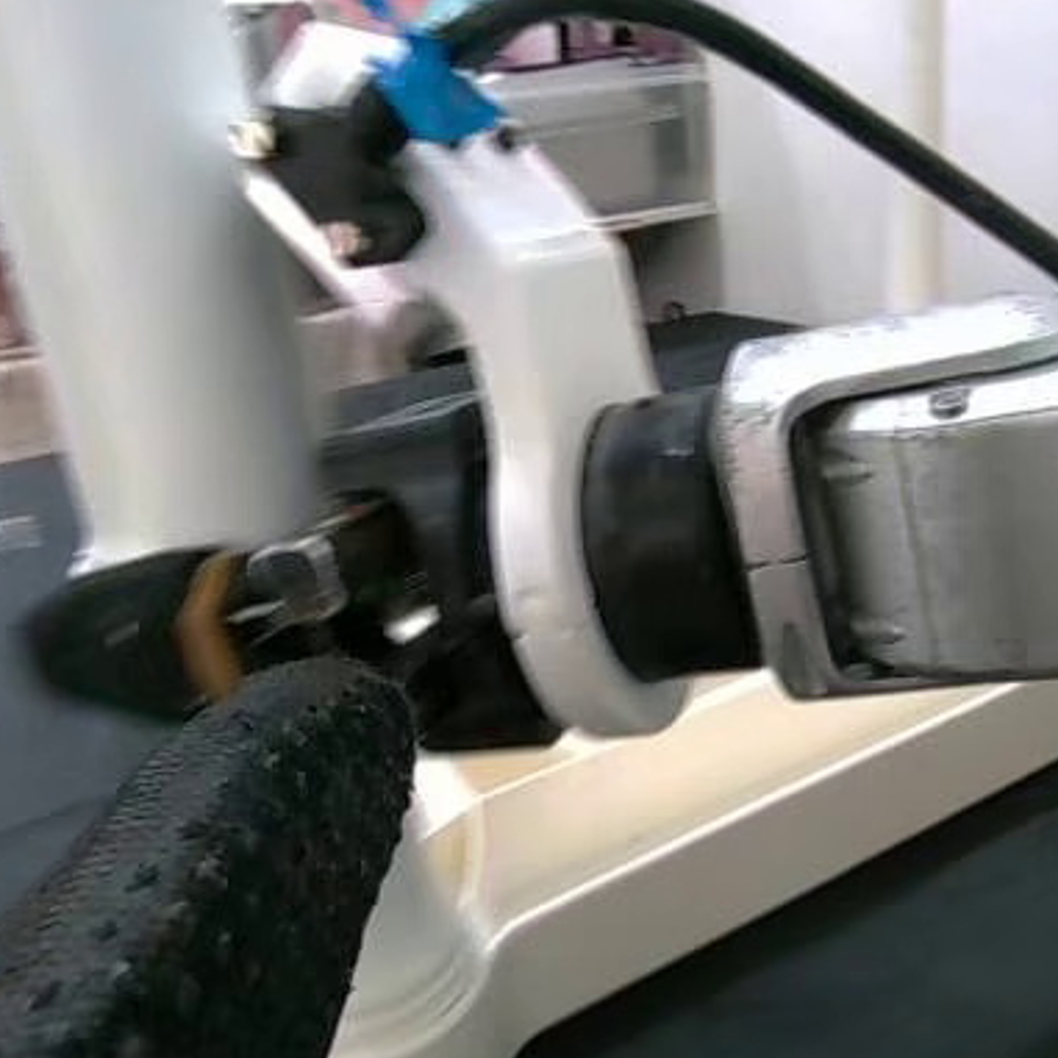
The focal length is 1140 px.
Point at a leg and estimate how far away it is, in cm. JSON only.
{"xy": [87, 209], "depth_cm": 18.7}
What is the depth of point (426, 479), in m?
0.193
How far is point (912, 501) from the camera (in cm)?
15.9
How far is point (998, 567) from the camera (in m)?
0.158
